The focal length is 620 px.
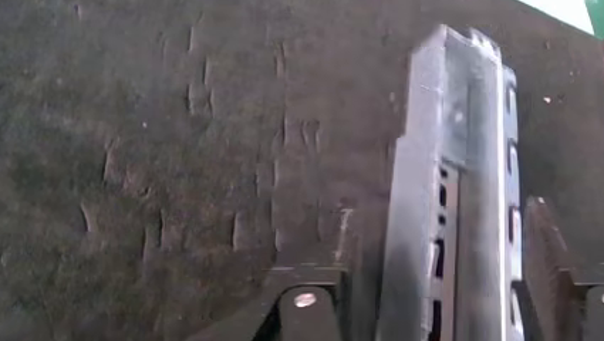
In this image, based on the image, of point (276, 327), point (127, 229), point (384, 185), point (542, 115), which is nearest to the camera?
point (276, 327)

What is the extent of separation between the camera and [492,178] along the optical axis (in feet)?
0.58

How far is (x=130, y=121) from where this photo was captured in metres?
0.17

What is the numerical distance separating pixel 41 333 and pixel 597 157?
0.22m

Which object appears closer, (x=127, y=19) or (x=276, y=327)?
(x=276, y=327)

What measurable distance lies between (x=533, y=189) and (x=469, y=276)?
0.08 m

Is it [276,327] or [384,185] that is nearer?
[276,327]

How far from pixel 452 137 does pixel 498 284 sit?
5.0 centimetres

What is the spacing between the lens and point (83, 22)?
174 mm

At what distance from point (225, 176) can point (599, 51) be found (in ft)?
0.70

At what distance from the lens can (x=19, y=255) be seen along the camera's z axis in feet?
0.46

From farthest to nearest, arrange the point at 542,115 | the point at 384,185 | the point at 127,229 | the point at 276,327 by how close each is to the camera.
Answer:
the point at 542,115 → the point at 384,185 → the point at 127,229 → the point at 276,327

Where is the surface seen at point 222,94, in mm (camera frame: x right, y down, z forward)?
(-21, -21, 182)

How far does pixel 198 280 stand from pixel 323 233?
39 mm

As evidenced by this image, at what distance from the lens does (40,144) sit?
153mm

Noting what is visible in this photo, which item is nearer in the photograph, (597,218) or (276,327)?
(276,327)

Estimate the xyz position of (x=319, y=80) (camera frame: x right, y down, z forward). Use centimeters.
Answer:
(0.6, -2.8, 20.1)

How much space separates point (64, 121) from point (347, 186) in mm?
76

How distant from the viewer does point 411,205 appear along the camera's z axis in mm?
178

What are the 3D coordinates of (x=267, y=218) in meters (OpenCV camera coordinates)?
(-0.008, 0.013, 0.169)

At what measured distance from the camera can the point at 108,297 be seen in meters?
0.14

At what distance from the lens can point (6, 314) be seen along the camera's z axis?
0.435ft

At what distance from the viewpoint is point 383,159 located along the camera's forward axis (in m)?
0.20
